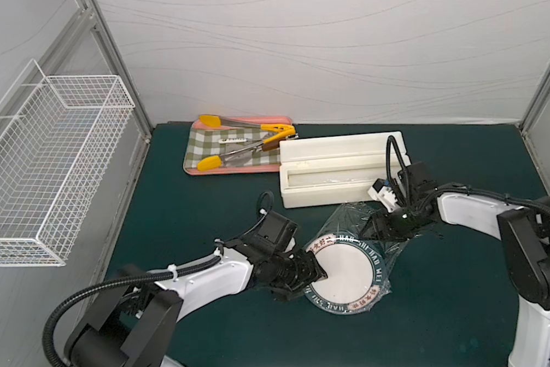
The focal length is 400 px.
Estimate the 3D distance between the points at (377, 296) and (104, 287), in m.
0.578
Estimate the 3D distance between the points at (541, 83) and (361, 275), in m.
0.770
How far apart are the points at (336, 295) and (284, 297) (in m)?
0.137
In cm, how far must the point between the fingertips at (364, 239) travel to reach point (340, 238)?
5.7
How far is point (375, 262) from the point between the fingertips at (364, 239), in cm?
6.1
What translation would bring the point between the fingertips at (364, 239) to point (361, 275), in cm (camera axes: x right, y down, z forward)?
-1.1, 7.4, -5.0
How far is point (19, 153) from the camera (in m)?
0.697
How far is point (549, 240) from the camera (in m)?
0.582
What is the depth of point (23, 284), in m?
0.731
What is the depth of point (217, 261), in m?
0.580
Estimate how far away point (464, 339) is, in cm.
83.4
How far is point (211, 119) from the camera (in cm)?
123.0
